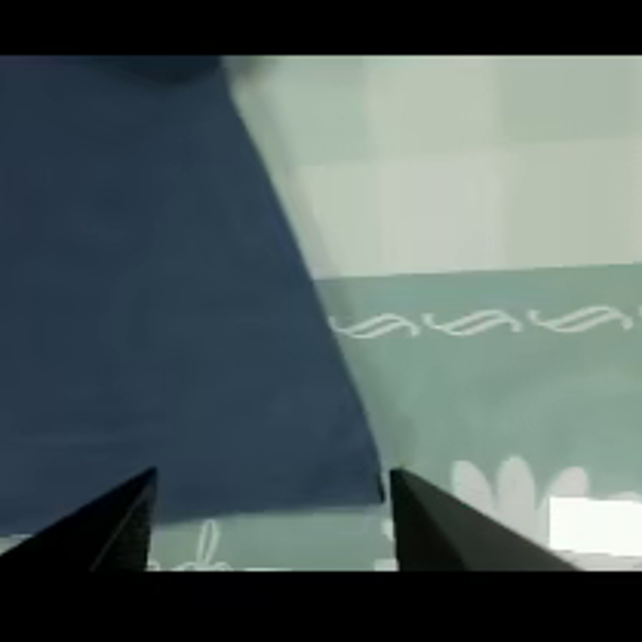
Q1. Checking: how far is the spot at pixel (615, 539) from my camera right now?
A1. 11.2 in

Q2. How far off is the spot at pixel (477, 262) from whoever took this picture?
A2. 10.1 in

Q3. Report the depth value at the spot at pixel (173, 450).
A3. 12.1 in

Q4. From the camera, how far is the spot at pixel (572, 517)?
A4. 11.2 in

